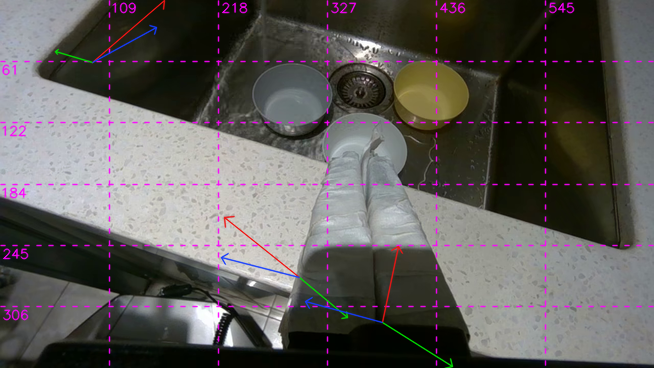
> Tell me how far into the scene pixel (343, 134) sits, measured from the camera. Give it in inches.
20.0
